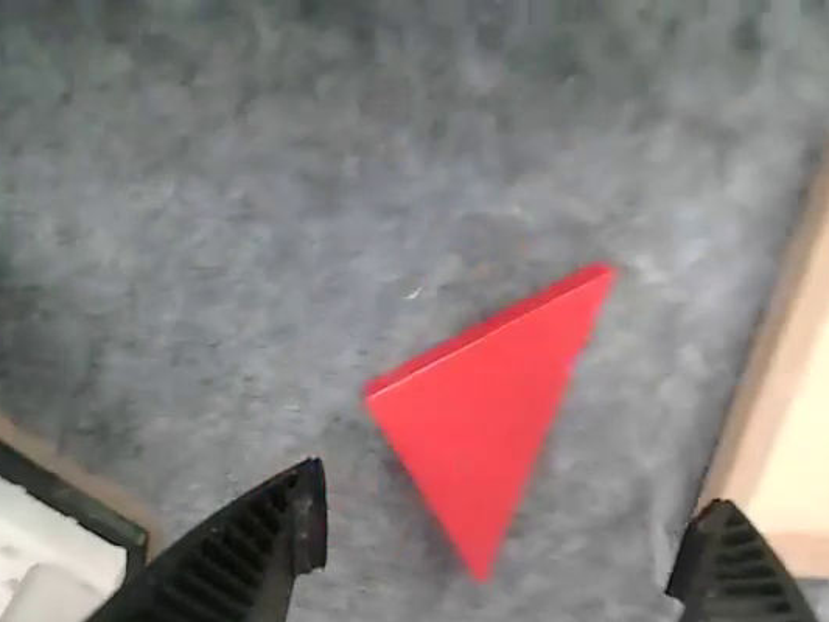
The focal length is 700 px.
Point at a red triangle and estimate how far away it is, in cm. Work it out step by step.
Position in the image: (464, 412)
Edge pixels: (404, 365), (549, 425)
Size in pixels = √((549 - 404)² + (425 - 365)²) = 157 px
True size ≈ 4.3 cm
Depth = focal length × true size / size in pixels = 700 × 4.3 / 157 = 19.2 cm
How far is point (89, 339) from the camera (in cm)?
17.3
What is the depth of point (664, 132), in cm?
16.4
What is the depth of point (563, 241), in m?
0.172
